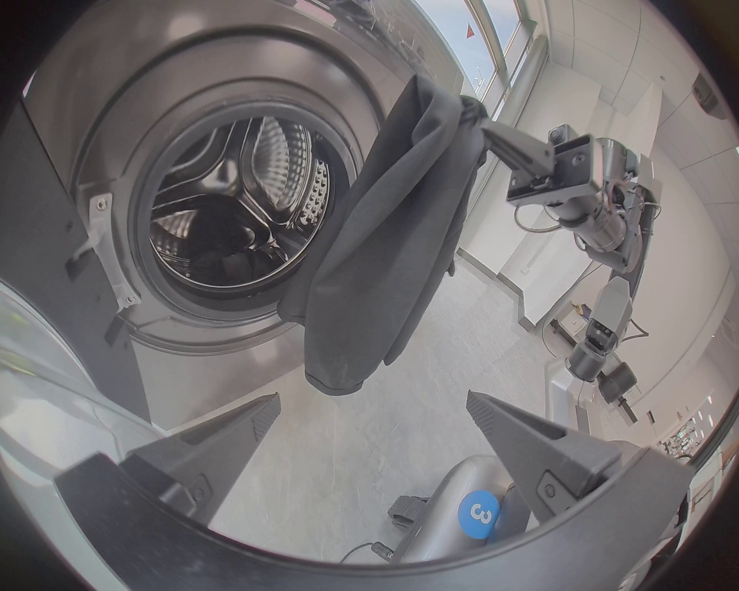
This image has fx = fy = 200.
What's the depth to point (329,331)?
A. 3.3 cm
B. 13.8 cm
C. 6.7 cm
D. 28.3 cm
B
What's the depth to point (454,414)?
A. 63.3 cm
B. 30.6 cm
A
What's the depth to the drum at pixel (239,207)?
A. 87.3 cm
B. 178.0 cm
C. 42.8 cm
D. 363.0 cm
C
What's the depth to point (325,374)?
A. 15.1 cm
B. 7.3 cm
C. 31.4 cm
A
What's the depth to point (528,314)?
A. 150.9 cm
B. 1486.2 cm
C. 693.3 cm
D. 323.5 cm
A
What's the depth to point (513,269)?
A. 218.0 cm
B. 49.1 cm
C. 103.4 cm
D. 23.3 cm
A
